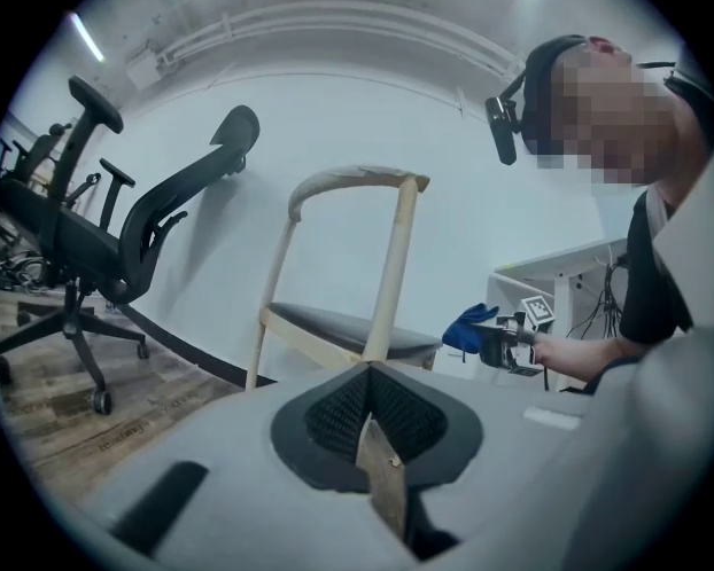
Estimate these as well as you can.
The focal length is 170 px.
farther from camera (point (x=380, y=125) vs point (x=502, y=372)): point (x=380, y=125)
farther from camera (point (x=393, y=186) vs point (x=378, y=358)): point (x=393, y=186)
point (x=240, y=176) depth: 72.2 cm
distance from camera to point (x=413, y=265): 72.5 cm
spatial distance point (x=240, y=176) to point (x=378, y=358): 105.9 cm
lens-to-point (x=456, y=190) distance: 79.8 cm
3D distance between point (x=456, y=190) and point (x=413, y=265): 53.4 cm
